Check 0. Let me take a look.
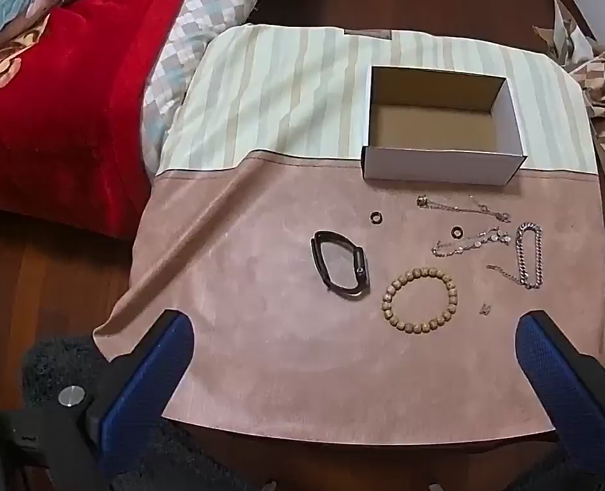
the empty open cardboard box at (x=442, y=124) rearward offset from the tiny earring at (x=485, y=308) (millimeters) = 82
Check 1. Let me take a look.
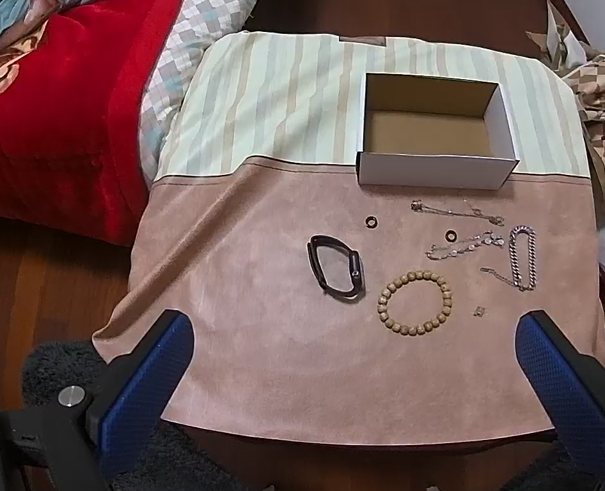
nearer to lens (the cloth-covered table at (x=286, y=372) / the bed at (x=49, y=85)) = cloth-covered table
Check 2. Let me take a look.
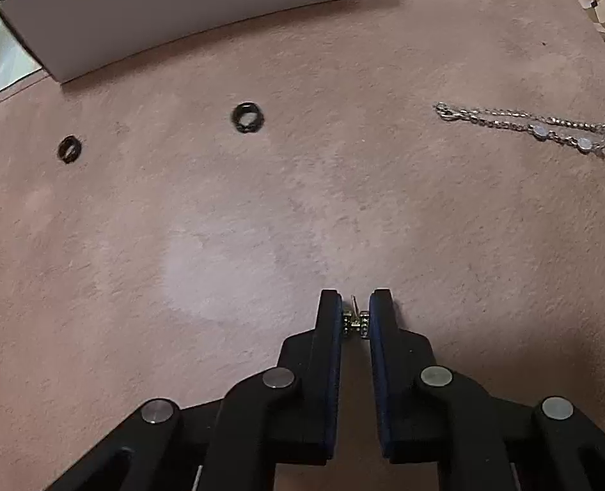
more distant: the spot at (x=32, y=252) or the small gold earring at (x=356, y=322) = spot at (x=32, y=252)
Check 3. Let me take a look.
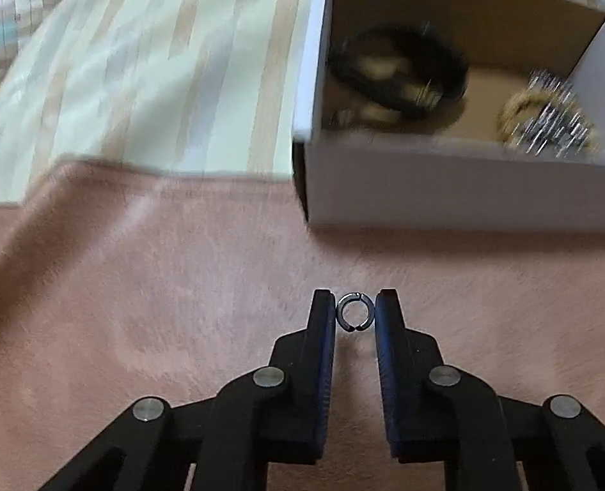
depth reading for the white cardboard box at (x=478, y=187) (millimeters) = 132
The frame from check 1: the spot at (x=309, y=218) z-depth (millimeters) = 446
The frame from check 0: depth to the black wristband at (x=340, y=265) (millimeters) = 415
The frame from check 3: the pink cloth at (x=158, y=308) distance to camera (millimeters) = 166
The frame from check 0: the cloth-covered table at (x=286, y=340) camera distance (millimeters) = 395
